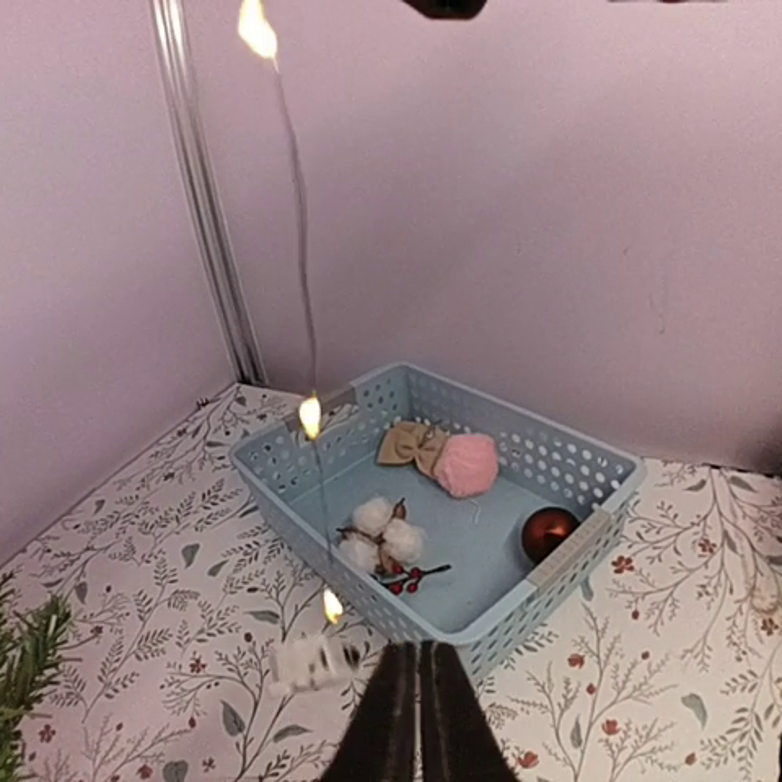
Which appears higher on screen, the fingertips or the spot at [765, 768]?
The fingertips are higher in the photo.
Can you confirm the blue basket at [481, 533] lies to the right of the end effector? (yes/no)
yes
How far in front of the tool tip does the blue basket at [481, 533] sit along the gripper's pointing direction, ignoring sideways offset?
Something like 0.296 metres.
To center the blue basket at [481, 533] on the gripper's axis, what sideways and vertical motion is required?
You'd move 0.053 metres to the right and 0.224 metres down.
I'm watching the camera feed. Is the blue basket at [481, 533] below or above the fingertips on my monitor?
In the image, the blue basket at [481, 533] is above the fingertips.
